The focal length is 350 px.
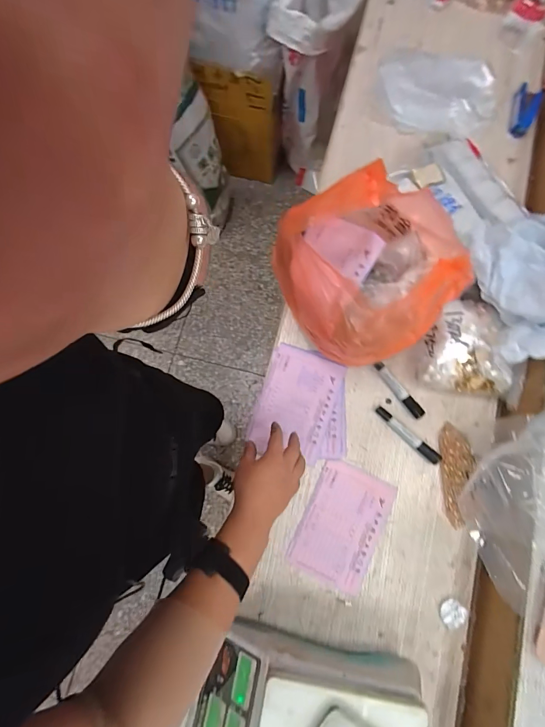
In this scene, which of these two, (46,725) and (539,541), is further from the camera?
(539,541)

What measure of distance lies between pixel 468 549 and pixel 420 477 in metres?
0.14

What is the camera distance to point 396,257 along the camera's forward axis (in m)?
0.55

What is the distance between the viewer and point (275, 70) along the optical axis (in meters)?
1.08

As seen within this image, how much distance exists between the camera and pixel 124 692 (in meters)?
0.30

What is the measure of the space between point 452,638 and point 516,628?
0.13 meters

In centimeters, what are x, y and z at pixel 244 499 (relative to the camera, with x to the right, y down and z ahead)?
(-3.6, 17.6, 44.9)

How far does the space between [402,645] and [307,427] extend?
0.38 meters

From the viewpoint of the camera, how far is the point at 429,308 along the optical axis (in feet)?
1.56

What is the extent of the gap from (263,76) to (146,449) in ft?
3.89

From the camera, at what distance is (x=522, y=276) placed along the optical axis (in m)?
0.56

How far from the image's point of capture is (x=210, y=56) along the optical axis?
106.3cm

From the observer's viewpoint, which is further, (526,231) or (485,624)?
(526,231)

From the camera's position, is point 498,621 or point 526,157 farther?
point 526,157

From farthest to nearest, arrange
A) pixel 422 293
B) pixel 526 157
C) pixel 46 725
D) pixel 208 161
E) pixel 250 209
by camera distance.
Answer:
1. pixel 250 209
2. pixel 208 161
3. pixel 526 157
4. pixel 422 293
5. pixel 46 725

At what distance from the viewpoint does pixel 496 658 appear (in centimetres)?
48.9

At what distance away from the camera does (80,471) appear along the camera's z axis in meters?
0.53

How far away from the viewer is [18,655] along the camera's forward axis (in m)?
0.41

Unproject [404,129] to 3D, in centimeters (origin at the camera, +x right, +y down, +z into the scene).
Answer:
(28.9, -51.3, 75.9)

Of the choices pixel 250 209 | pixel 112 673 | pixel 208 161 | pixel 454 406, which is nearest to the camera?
pixel 112 673

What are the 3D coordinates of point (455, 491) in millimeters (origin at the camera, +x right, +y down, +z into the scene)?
(318, 222, 603)

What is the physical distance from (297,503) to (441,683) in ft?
1.16

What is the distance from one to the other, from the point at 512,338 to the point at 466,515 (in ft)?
1.00
